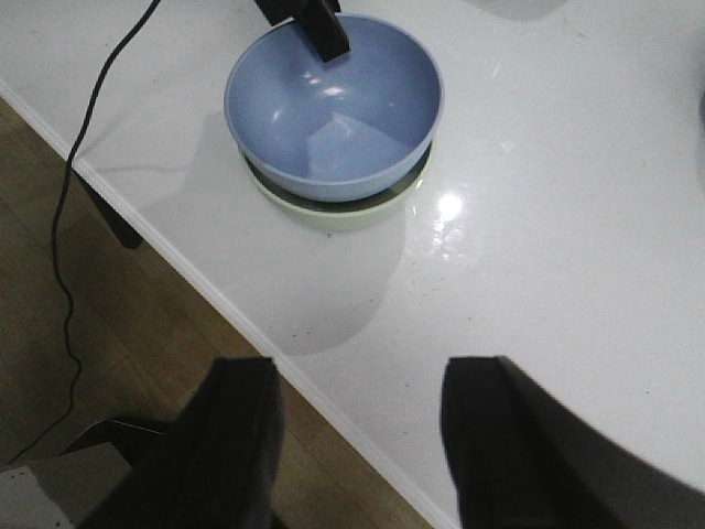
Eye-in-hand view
Is the camera more than 80 centimetres away from the stacked bowls at x=332, y=105? Write 1 for yes and 0 for no.
Answer: 0
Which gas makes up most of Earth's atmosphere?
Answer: Nitrogen
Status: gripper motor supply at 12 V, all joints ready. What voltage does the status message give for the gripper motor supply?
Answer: The gripper motor supply is at 12 V.
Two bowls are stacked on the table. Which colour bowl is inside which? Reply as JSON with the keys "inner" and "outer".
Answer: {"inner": "blue bowl", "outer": "pale green bowl"}
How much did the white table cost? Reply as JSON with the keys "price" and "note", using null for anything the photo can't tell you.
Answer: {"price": null, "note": "The photo can't show what the table cost."}
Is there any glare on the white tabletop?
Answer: Yes, a bright spot of light is reflected on the glossy tabletop.
